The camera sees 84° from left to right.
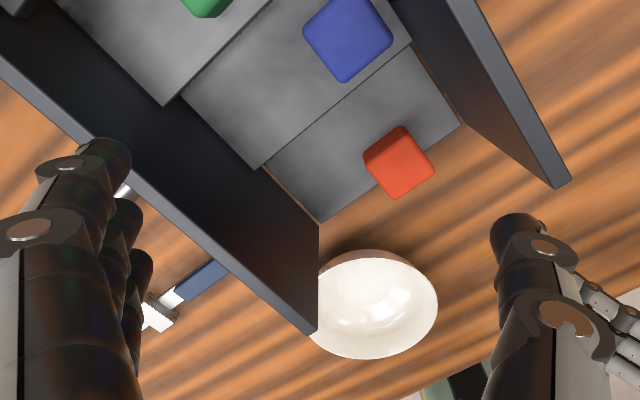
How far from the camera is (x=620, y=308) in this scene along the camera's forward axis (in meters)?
0.309

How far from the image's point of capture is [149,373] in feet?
1.799

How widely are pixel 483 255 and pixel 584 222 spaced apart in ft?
0.392

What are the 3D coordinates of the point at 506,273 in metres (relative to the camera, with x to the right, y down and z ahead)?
(0.058, 0.023, 0.110)

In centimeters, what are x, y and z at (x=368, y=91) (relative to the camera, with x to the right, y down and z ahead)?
(4.5, -10.2, 33.1)

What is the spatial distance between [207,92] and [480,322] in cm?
45.8

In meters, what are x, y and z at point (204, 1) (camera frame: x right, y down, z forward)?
(-0.066, -0.113, 0.201)

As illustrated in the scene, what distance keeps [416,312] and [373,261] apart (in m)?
0.087

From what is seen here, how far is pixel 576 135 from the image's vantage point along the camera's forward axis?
1.214 feet

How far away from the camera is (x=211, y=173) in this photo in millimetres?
276

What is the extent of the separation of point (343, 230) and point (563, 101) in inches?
10.42

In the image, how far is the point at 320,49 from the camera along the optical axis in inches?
9.84

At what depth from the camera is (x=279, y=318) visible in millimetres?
493

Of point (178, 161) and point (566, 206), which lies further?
point (566, 206)

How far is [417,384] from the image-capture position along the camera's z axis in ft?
1.830

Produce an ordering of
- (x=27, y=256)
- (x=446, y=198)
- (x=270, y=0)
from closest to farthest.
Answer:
(x=27, y=256)
(x=270, y=0)
(x=446, y=198)

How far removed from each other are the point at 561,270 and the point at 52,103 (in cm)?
24.1

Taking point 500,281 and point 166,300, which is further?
point 166,300

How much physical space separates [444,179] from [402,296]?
0.535ft

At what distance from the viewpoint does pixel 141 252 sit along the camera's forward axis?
140mm

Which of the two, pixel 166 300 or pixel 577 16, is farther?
pixel 166 300

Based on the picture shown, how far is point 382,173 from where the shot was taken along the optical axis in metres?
0.326

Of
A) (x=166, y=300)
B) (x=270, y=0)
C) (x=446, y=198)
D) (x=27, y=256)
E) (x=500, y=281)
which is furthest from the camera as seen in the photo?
(x=166, y=300)
